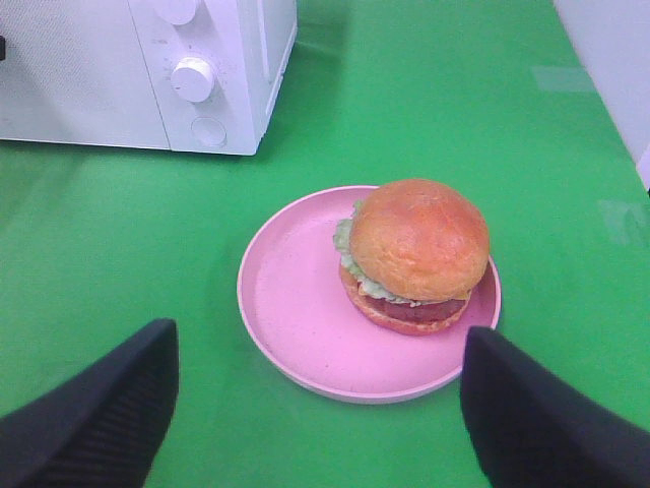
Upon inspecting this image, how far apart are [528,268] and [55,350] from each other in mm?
401

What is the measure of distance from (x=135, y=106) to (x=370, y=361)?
0.326 metres

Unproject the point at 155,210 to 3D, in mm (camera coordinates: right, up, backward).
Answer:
(-167, 14, -502)

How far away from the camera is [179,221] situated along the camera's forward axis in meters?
0.493

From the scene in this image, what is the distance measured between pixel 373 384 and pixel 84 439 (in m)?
0.319

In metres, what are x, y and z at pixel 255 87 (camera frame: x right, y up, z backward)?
(-0.069, 0.134, -0.497)

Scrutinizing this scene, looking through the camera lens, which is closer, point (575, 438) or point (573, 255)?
point (575, 438)

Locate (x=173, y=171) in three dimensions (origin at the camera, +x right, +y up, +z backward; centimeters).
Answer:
(-16.2, 5.7, -54.0)

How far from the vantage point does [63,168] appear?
0.545m

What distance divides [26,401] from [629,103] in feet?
2.146

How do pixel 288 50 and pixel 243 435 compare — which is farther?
pixel 288 50

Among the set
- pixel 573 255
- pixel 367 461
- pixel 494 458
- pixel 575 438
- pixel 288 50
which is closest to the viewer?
pixel 575 438

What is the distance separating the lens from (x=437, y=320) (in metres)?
0.382

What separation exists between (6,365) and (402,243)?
31.8 cm

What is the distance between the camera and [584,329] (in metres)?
0.414

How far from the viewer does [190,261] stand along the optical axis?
1.509ft

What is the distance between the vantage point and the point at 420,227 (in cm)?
35.1

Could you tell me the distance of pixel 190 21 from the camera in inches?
16.82

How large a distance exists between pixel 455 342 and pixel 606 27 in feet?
1.572

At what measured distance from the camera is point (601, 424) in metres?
0.081

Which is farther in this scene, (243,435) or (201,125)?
(201,125)

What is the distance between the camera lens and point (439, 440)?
1.168 feet

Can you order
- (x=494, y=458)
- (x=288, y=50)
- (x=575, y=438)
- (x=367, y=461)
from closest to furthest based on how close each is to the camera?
(x=575, y=438), (x=494, y=458), (x=367, y=461), (x=288, y=50)
